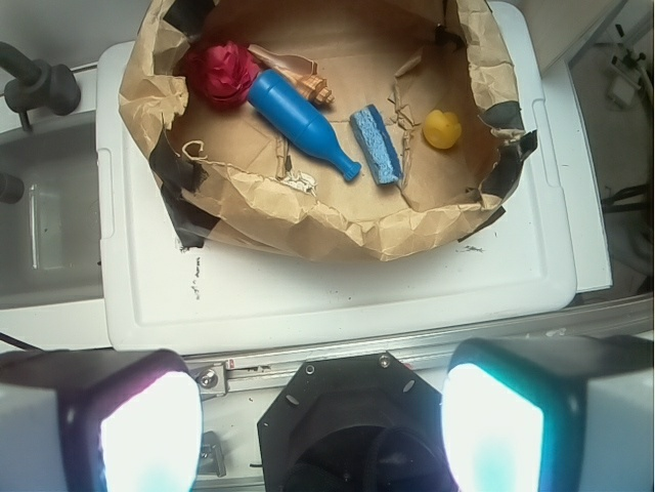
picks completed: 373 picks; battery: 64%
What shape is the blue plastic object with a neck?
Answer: It is shaped like a bottle or bowling pin, with a long rounded body and a narrow neck.
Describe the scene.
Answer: An open brown paper bag with rolled edges and black tape sits on a white plastic surface, holding several small colourful objects. A grey sink-like basin is on the left. Two gripper fingers with bright, glowing tips show at the bottom.
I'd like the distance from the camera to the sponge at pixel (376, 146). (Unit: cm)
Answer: Looks like 27.3 centimeters.
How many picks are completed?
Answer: 373 picks
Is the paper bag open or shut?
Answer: Open
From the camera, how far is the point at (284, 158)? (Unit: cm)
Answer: Looks like 28.8 centimeters.
